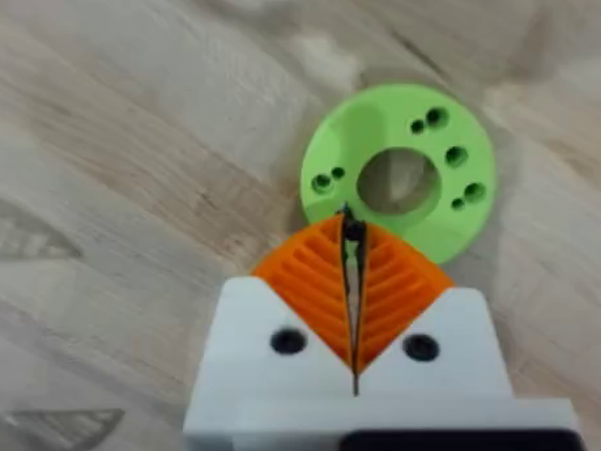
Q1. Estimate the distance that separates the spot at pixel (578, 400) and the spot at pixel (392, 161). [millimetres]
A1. 183 mm.

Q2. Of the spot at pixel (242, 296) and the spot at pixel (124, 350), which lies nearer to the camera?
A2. The spot at pixel (242, 296).

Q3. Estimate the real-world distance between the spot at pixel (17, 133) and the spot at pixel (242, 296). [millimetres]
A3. 156 mm.

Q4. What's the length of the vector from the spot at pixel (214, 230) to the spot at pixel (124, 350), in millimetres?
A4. 94 mm.

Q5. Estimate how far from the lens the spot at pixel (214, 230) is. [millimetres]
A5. 250 mm.

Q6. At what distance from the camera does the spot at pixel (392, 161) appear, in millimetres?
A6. 227 mm.

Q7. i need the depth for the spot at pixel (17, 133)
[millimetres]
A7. 242 mm.

